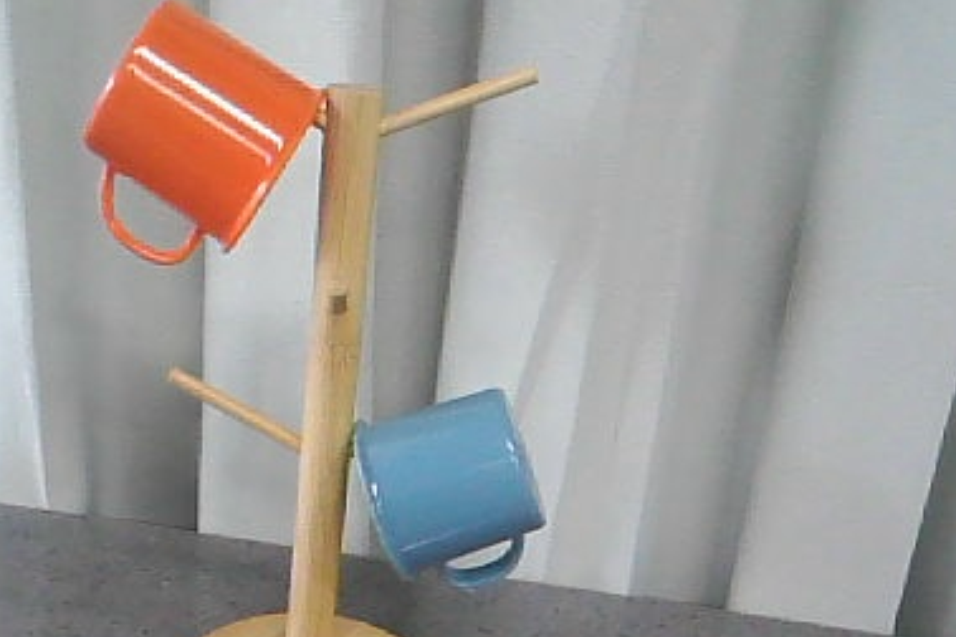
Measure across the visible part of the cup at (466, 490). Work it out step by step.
True size ~ 7.0 cm
Opposite edges: (375, 517), (533, 472)
Size in the image = sqrt((533 - 375)**2 + (517 - 472)**2) = 164 px
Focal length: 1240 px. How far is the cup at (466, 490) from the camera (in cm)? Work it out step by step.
Depth = focal length * true size / size in the image = 1240 * 7.0 / 164 = 52.9 cm
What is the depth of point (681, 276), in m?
0.646
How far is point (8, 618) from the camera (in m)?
0.643
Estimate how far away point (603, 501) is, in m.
0.714
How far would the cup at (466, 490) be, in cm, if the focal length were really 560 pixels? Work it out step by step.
Depth = focal length * true size / size in the image = 560 * 7.0 / 164 = 23.9 cm
